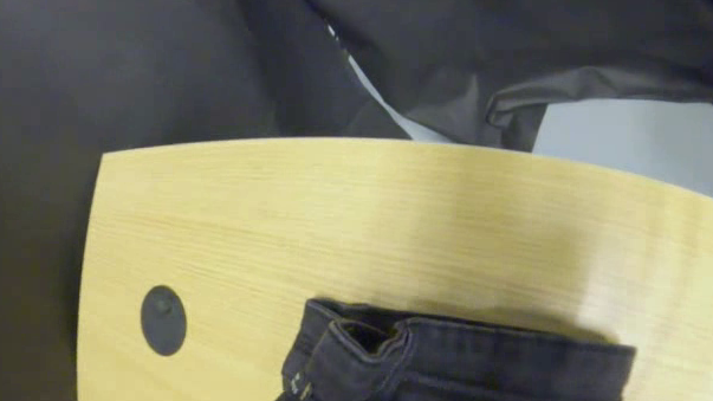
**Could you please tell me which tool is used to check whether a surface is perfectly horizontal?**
A spirit level

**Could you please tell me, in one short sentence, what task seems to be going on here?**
A dark denim garment seems to be getting handled or folded on a table.

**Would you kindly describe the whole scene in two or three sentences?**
A dark denim garment lies bunched or folded on a light wood-grain tabletop with a curved edge. A dark oval disc is set into the table on the left. Black sheeting or fabric covers most of the area beyond the table, with a pale grey surface showing through in places.

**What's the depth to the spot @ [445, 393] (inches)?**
Approx. 5.5 in.

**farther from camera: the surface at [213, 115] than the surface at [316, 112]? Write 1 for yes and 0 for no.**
0

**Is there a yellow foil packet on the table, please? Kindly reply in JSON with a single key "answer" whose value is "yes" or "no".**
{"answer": "no"}

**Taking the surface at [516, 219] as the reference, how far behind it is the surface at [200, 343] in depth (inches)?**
Approx. 2.0 in.

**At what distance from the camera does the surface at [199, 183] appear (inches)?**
Approx. 10.0 in.

